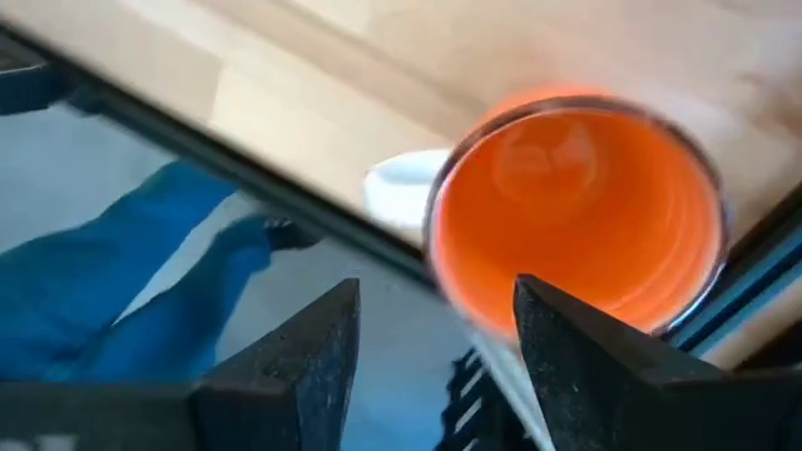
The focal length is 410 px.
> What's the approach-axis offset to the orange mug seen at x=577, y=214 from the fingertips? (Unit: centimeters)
10.0 cm
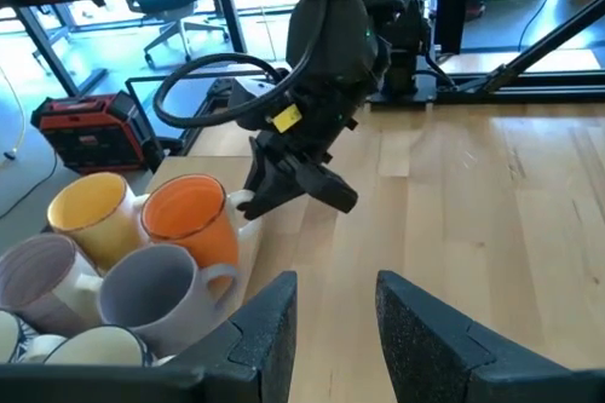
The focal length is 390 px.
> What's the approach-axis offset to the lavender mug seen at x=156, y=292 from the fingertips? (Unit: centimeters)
23.2 cm
